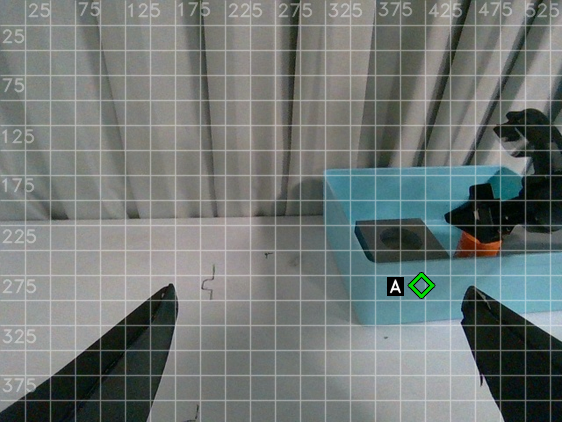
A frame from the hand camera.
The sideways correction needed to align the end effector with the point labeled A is 0.142 m right.
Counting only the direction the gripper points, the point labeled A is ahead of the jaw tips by 0.209 m.
